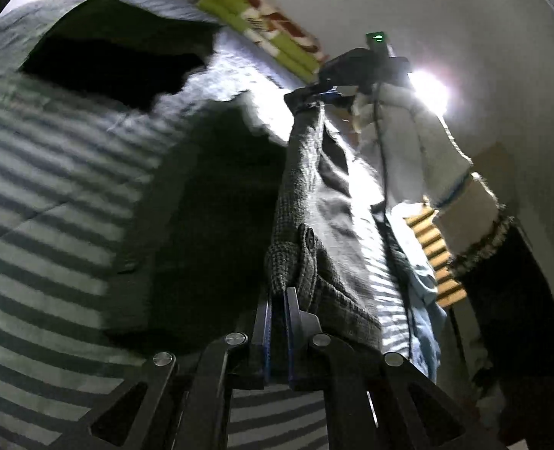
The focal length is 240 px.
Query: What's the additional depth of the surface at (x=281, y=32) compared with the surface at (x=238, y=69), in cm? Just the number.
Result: 42
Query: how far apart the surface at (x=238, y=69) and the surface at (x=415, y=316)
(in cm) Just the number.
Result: 87
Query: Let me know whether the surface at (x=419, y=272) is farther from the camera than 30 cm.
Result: Yep
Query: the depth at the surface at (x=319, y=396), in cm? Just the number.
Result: 24
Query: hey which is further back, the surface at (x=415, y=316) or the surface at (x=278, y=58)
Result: surface at (x=278, y=58)
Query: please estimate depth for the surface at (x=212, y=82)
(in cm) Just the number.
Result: 45
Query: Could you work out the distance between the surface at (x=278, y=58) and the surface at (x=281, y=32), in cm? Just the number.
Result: 18
